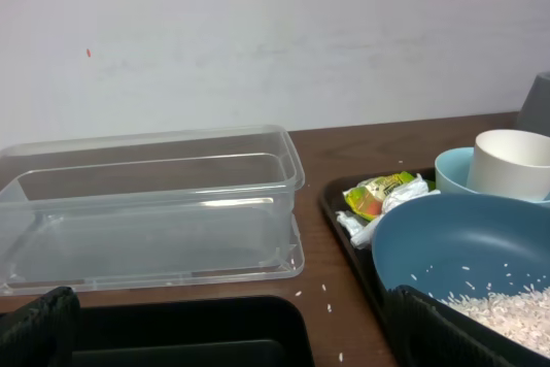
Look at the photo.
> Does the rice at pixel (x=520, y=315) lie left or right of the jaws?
right
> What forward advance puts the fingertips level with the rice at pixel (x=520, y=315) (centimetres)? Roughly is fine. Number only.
11
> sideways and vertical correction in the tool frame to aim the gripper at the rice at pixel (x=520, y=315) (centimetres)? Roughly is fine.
right by 22 and down by 13
